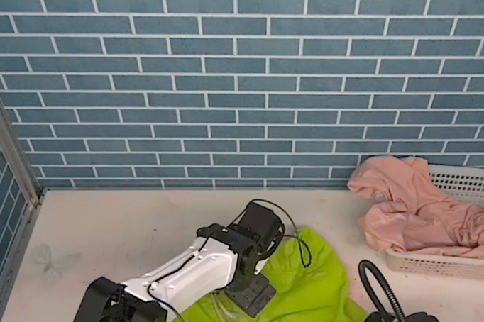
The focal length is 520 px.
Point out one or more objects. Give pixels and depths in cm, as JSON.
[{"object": "pink shorts", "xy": [401, 209], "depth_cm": 110.2}]
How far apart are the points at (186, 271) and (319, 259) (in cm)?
50.5
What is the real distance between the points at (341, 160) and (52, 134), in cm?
66.1
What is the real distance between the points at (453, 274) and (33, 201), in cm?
99.3
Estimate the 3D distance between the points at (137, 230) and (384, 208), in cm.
54.2
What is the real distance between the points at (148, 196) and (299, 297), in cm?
45.5
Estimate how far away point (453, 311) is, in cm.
103.6
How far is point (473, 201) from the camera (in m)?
1.184
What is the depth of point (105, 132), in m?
1.159
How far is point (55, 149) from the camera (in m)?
1.200
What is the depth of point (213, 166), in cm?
124.0
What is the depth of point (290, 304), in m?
1.038
